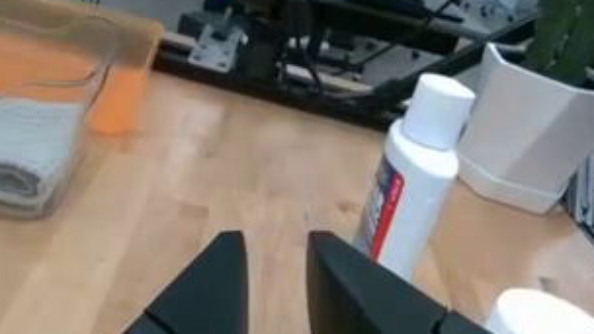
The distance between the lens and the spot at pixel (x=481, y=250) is 57 cm.
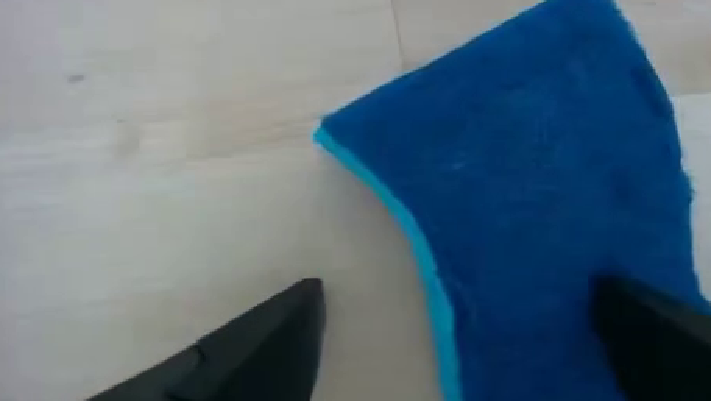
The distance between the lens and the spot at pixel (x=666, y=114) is 11 cm.
